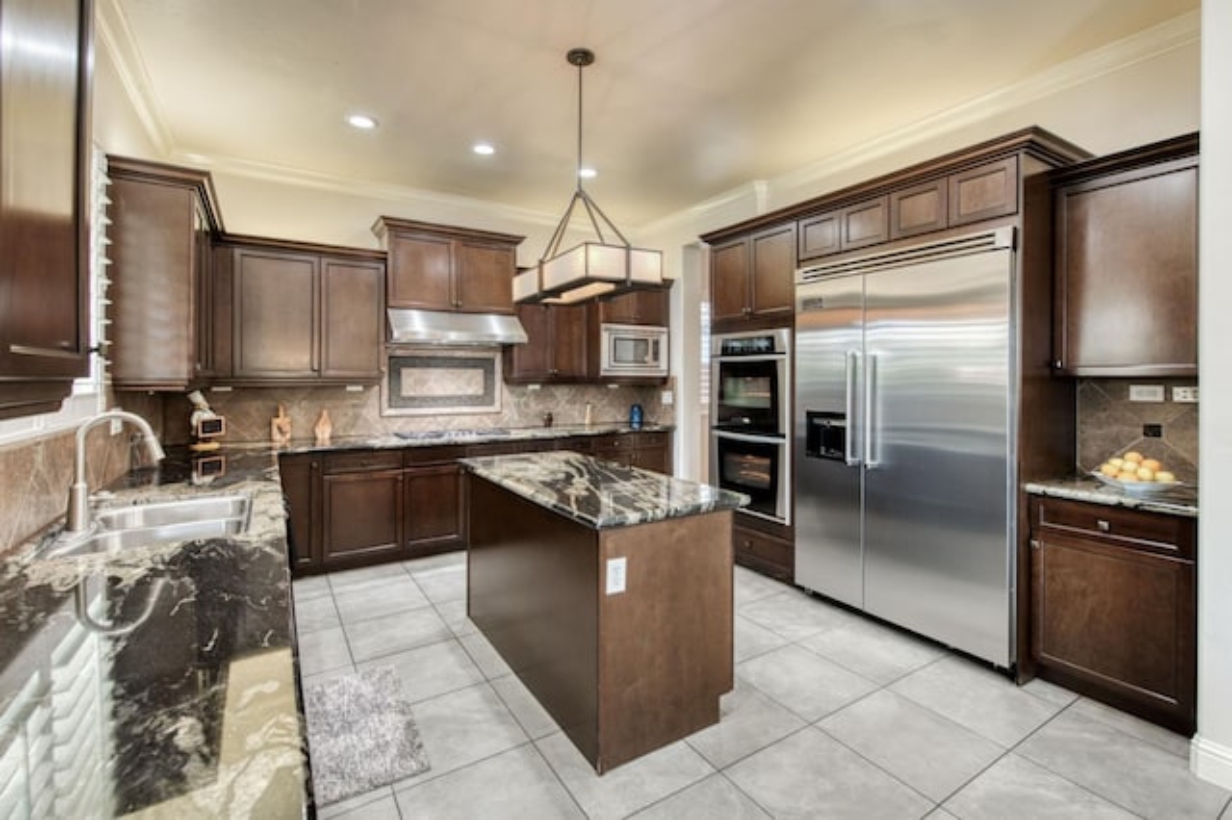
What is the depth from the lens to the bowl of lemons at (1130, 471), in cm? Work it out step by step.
Edge pixels: (1103, 462), (1178, 485)
Physical size across the line of sight ≈ 34.4 cm
Apparent size = √((1178 − 1103)² + (485 − 462)²) = 78 px
Focal length ≈ 600 px
Depth = focal length × physical size ÷ apparent size = 600 × 34.4 ÷ 78 = 264.6 cm
